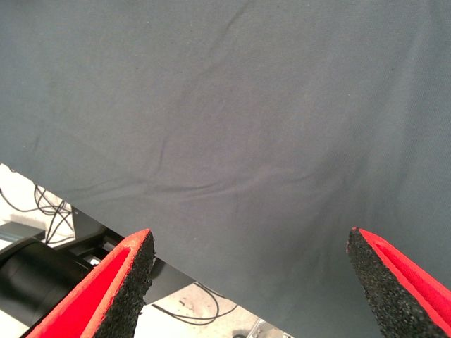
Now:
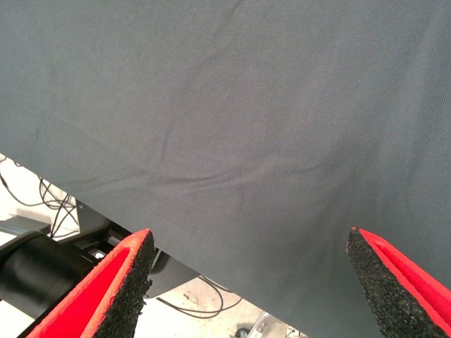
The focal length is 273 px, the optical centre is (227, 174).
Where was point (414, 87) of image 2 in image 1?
[401, 101]
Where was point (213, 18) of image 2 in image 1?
[209, 34]
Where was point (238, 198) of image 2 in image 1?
[233, 206]
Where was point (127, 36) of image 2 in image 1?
[126, 50]
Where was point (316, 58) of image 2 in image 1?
[307, 73]
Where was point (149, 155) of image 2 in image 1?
[146, 165]
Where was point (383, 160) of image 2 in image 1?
[372, 171]
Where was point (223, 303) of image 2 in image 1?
[218, 309]
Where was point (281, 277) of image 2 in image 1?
[275, 283]
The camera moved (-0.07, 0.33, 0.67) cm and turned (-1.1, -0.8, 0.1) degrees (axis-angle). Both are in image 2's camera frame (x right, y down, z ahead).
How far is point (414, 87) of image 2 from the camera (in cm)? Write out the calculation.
Match in image 1: (401, 101)
Lens distortion: small
Corrected for the turn = (401, 101) rotated by (1.1, 0.8, -0.1) degrees = (407, 94)
Disparity in x = 407 - 414 = -7 px, too small to triangulate
Estimated depth: about 18.4 cm
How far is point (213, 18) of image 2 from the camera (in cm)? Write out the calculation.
Match in image 1: (209, 34)
Lens distortion: small
Corrected for the turn = (209, 34) rotated by (1.1, 0.8, -0.1) degrees = (212, 27)
Disparity in y = 27 - 18 = 9 px, too small to triangulate
Estimated depth: about 19.9 cm
